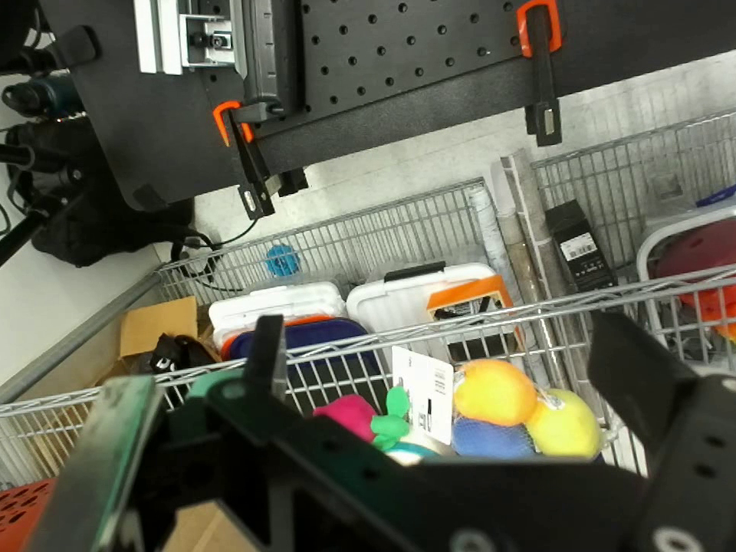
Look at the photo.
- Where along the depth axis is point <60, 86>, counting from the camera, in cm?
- 114.4 centimeters from the camera.
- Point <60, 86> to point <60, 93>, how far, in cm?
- Around 2.5 centimeters, point to point.
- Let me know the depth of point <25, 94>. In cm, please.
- About 105.2 centimeters.
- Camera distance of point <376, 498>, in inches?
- Close to 3.1 inches.
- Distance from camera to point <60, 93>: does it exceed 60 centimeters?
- yes
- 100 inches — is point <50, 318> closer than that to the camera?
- yes
